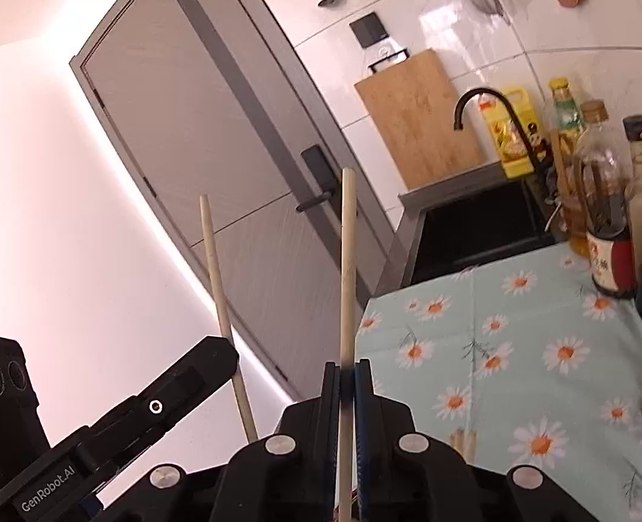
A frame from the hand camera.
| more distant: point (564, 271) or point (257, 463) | point (564, 271) |
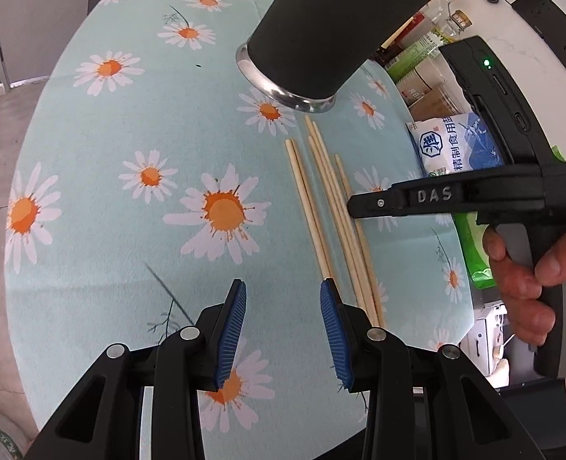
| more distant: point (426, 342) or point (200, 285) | point (426, 342) |
